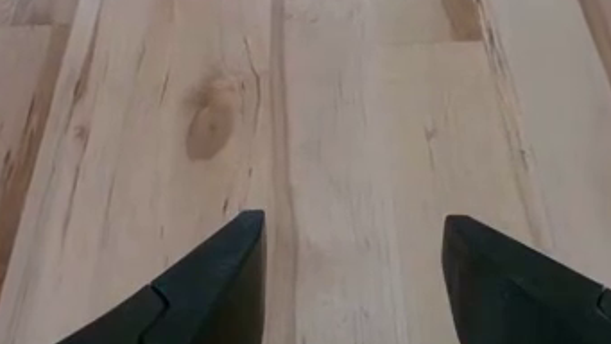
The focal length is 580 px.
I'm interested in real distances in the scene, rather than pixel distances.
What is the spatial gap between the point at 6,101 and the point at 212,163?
94mm

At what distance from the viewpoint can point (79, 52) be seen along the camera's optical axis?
24.6 centimetres

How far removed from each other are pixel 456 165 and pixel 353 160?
0.120 ft

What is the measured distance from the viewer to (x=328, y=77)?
23.3 centimetres

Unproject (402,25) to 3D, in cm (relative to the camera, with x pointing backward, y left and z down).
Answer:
(-24.6, -4.1, -6.2)

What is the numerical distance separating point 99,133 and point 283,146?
7.2 centimetres

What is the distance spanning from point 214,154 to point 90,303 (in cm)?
6.7

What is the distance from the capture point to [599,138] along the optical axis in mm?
212

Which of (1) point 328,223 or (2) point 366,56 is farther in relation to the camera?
(2) point 366,56

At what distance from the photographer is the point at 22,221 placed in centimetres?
20.6

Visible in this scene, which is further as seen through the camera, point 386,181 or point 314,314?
point 386,181

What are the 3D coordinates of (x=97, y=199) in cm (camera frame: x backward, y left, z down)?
(-20.9, 7.5, 1.0)

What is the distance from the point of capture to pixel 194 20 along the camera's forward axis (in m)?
0.25

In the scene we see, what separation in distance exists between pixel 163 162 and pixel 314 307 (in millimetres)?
78

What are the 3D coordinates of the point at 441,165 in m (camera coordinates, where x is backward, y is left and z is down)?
(-0.210, -0.049, -0.002)

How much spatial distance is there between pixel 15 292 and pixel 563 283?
6.93 inches

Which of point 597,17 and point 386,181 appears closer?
point 386,181

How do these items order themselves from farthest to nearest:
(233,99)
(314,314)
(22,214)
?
(233,99) → (22,214) → (314,314)

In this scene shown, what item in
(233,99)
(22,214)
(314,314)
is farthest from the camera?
(233,99)

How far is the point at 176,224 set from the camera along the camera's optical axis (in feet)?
0.66

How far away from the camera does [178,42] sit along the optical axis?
247mm

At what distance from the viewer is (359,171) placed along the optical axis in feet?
0.69

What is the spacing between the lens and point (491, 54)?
9.27 inches
